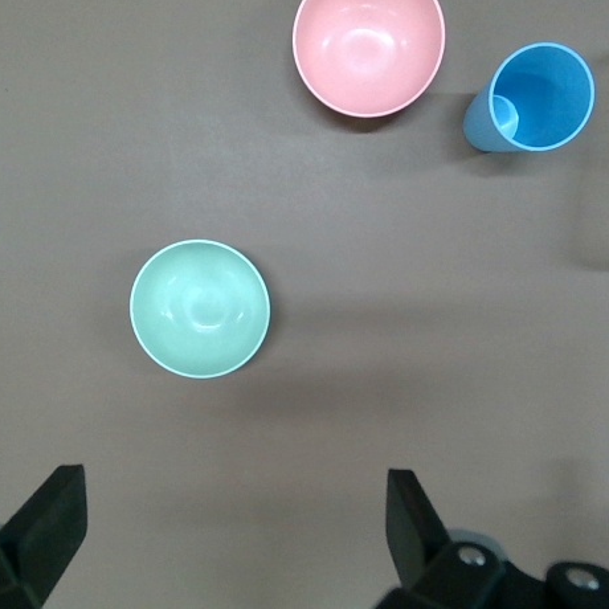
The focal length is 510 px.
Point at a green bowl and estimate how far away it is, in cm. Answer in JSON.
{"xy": [199, 297], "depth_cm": 53.3}
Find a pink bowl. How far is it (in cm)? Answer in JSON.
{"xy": [370, 29], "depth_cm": 48.7}
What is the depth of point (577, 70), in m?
0.41
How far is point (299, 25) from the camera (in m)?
0.47
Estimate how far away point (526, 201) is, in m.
0.52
